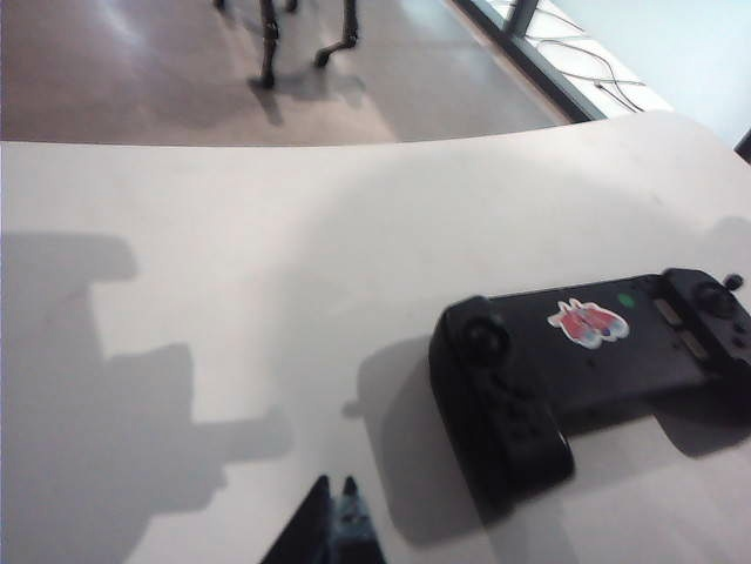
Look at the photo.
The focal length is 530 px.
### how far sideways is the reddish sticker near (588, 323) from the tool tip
Roughly 13.0cm right for the reddish sticker near (588, 323).

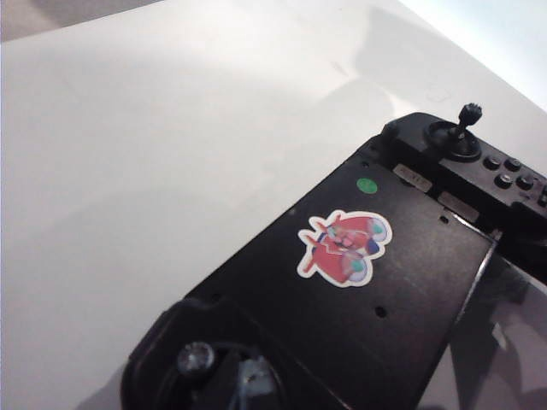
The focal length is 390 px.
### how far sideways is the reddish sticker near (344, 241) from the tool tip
Roughly 3.5cm right for the reddish sticker near (344, 241).

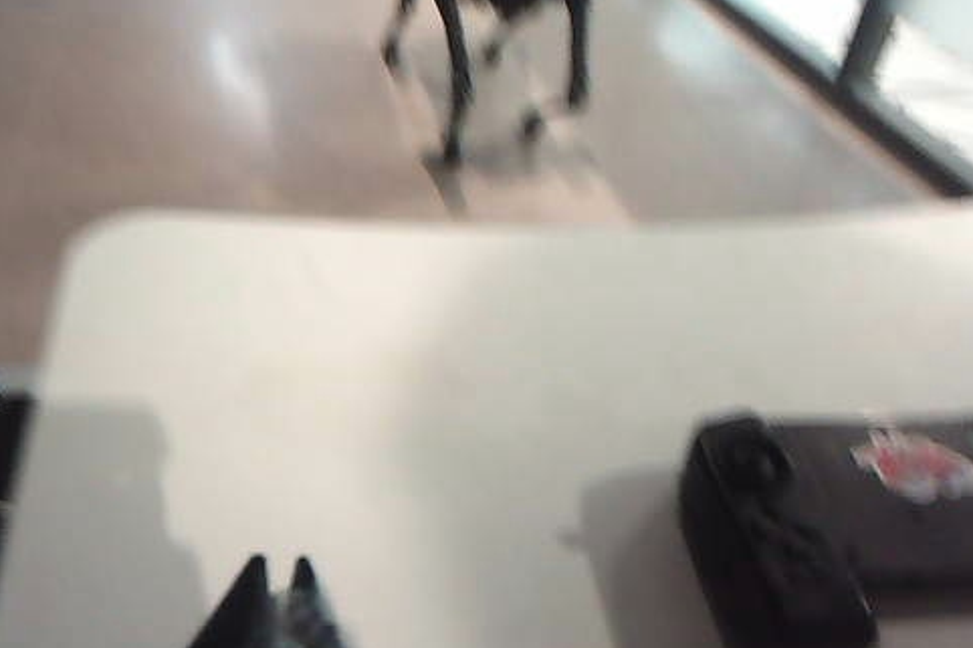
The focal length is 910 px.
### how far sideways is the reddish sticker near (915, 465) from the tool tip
Roughly 24.4cm right for the reddish sticker near (915, 465).

